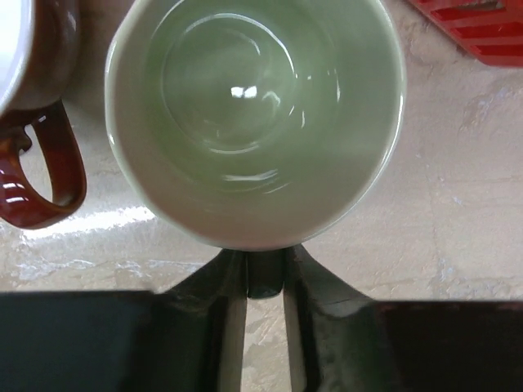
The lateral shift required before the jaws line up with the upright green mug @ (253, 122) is 0.6 centimeters to the left.
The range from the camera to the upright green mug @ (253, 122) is 17.3 centimeters.
